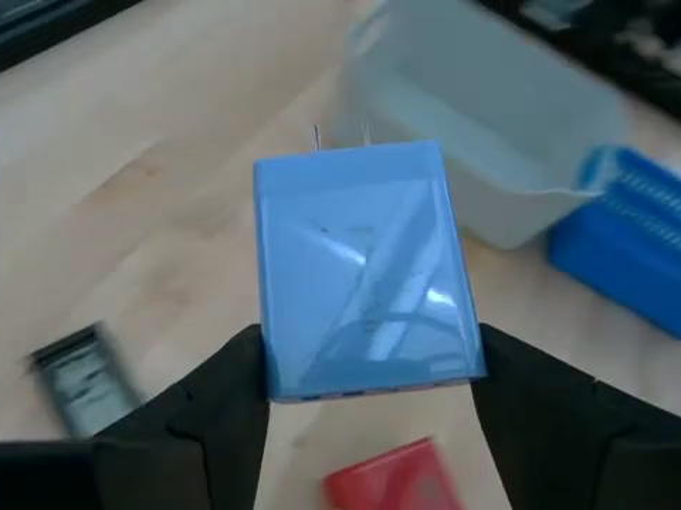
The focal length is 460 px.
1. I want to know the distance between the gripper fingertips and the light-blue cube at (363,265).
About 21 mm.
